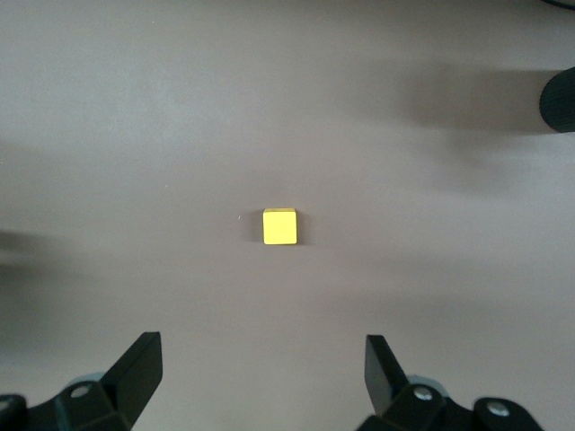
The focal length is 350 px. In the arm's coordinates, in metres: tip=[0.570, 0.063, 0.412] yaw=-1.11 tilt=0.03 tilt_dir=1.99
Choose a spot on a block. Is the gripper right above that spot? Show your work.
Block: at (278, 226)
Where the gripper would land: (287, 228)
Offset right in the image ≈ -0.013 m
Offset up in the image ≈ 0.003 m
Image right, in the arm's axes = (cos(yaw), sin(yaw)) = (cos(-1.11), sin(-1.11)) = (0.445, -0.896)
Image up, in the arm's axes = (-sin(yaw), cos(yaw)) = (0.896, 0.445)
Move = offset right × image right + offset up × image up = -0.013 × (0.445, -0.896) + 0.003 × (0.896, 0.445) = (-0.003, 0.013) m
Target = tip + move = (0.570, 0.063) + (-0.003, 0.013) = (0.567, 0.076) m
Distance to move = √((-0.003)² + 0.013²) = 0.013 m
Lined up (within 0.02 m)? 0.013 < 0.02, so yes
